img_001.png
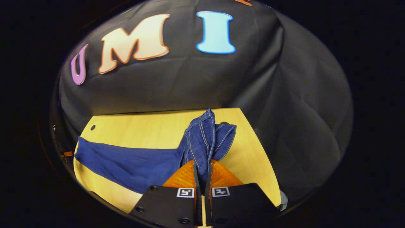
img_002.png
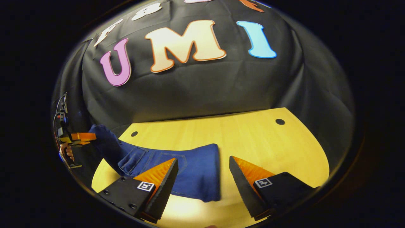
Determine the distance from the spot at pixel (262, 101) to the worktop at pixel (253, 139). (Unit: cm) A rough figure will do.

29 cm.

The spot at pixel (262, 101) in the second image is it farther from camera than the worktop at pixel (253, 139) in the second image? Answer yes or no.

Yes.

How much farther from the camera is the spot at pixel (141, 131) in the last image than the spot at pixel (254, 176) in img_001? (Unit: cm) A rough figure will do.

41 cm.

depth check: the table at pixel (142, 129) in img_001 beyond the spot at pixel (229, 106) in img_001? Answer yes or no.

No.

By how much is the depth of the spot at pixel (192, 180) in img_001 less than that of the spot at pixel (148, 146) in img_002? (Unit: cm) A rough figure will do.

38 cm.

